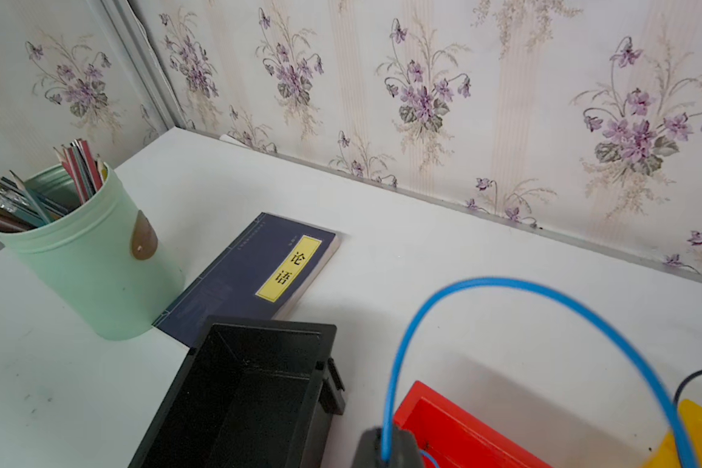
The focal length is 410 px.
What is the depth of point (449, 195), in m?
0.560
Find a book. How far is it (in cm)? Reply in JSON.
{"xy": [255, 280], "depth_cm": 47.0}
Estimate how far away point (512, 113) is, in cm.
45.3
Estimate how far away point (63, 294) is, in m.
0.403
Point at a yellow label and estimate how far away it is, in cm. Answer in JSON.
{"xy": [292, 265], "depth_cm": 47.9}
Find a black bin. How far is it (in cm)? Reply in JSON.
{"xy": [235, 437], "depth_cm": 35.6}
